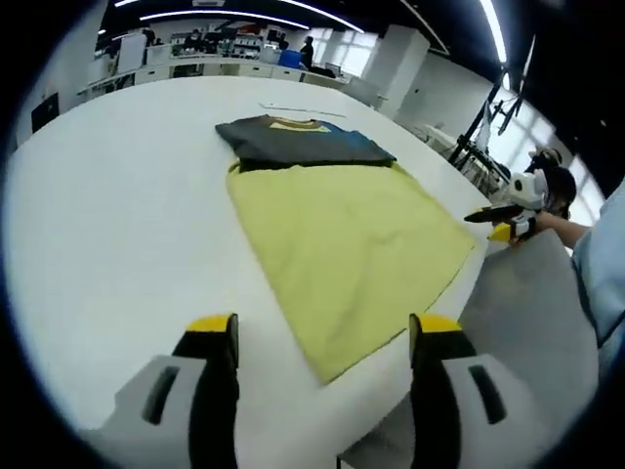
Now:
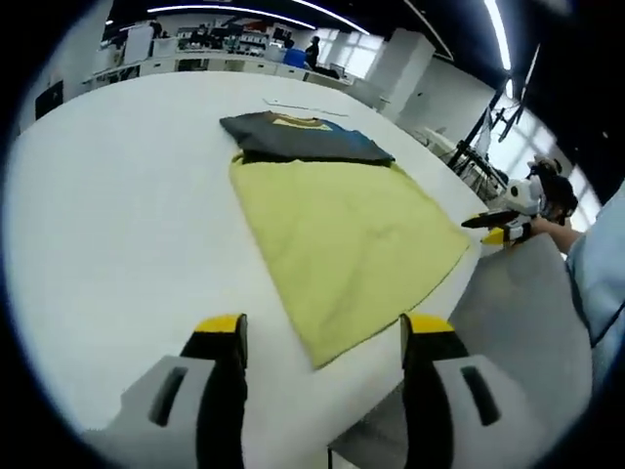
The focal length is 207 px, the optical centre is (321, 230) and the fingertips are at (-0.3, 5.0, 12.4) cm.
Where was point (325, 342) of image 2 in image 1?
[332, 357]
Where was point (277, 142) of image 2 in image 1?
[274, 147]
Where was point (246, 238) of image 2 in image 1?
[245, 252]
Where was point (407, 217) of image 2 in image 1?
[411, 219]
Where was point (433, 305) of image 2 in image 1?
[440, 310]
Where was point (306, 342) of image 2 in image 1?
[311, 358]
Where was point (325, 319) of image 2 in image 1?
[331, 334]
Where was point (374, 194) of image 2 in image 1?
[376, 197]
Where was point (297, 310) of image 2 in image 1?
[301, 324]
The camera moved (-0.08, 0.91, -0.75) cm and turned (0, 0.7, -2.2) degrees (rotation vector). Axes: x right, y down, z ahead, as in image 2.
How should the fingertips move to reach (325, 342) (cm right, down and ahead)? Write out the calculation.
In image 1: (332, 357)
Lens distortion: too large to triangulate
Estimated depth ~ 13.7 cm
Right of the camera ~ 0.3 cm
Down from the camera ~ 8.3 cm
Offset = (right, down, depth) - fingertips = (0.3, 8.3, 13.7) - (-0.3, 5.0, 12.4) = (0.6, 3.3, 1.3) cm
Between the fingers? no
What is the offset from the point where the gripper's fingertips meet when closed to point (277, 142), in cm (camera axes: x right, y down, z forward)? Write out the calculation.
In image 1: (274, 147)
Lens distortion: small
Corrected for the turn = (274, 147) rotated by (0, -0.7, 2.2) degrees = (275, 145)
Parallax in y = 145 - 142 = 3 px, too small to triangulate
Estimated depth ~ 29.8 cm
Right of the camera ~ -6.8 cm
Down from the camera ~ -13.9 cm
Offset = (right, down, depth) - fingertips = (-6.8, -13.9, 29.8) - (-0.3, 5.0, 12.4) = (-6.5, -18.9, 17.4) cm
Between the fingers? no
